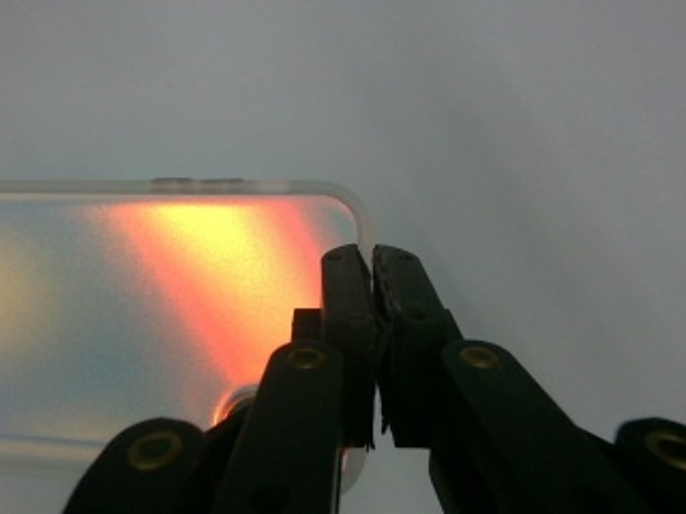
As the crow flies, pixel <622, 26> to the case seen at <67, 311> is 25.0 centimetres.
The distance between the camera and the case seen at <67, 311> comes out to 16.7 centimetres.
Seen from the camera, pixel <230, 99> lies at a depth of 18.5 centimetres.
